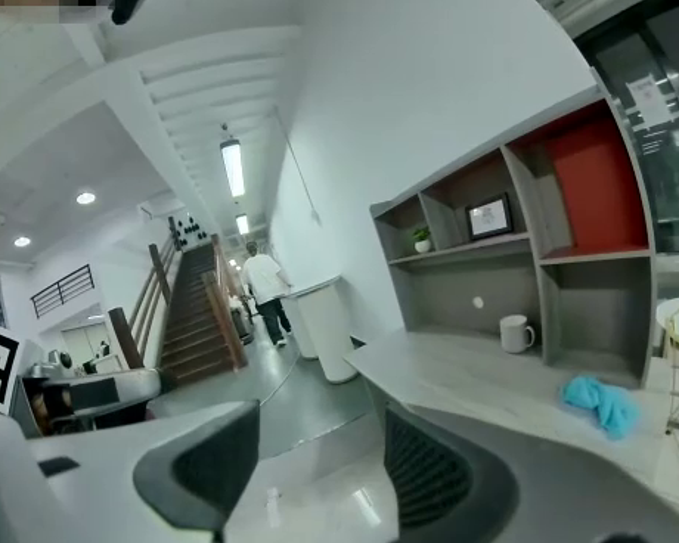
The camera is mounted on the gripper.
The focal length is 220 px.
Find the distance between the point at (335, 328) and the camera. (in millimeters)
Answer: 1601 mm.
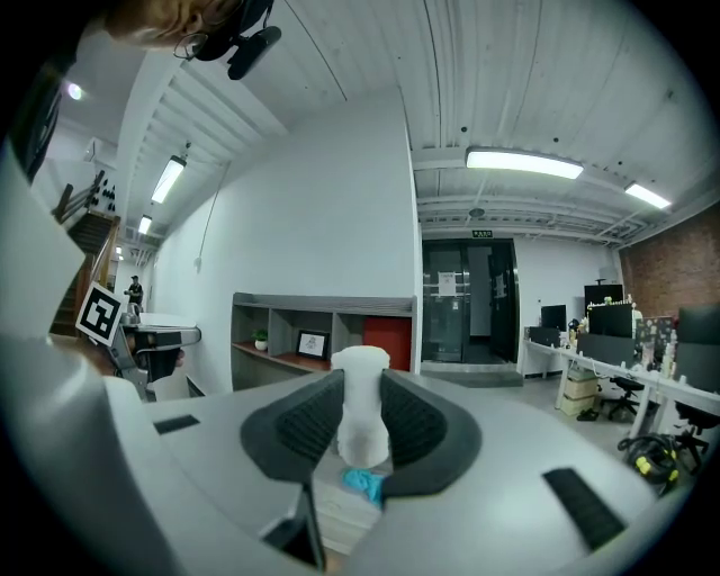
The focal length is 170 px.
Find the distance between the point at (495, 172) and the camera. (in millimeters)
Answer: 1524 mm.
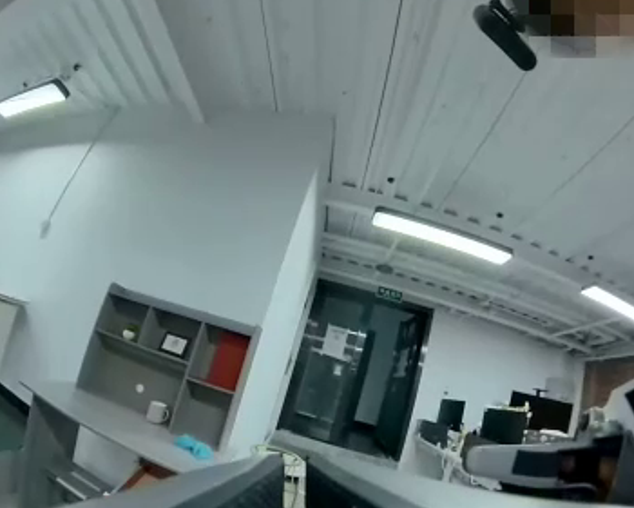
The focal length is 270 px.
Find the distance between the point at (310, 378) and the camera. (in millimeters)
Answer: 3714 mm.
